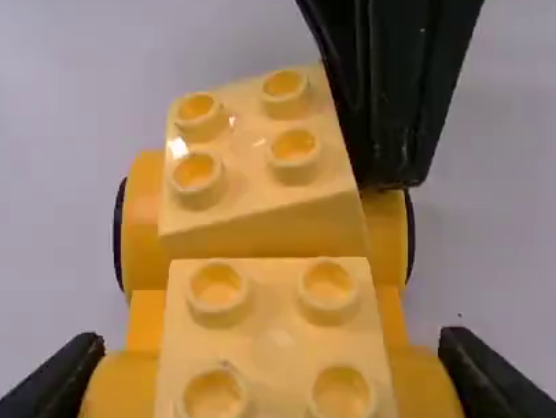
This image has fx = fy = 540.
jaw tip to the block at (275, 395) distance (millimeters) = 26
